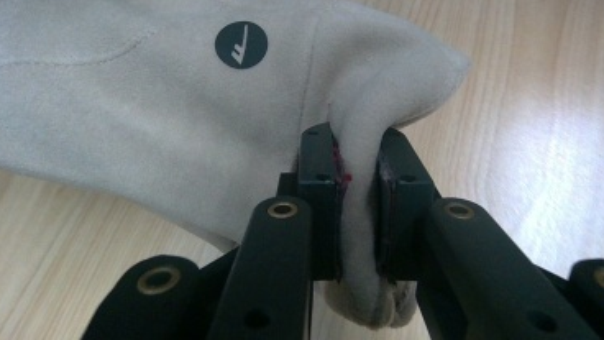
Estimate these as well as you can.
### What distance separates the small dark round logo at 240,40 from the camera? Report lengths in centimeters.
12.2 cm.

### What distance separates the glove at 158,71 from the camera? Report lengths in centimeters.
11.9 cm.

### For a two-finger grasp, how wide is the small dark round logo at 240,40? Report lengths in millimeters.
18 mm.

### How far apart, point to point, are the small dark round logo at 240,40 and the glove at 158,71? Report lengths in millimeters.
29 mm.

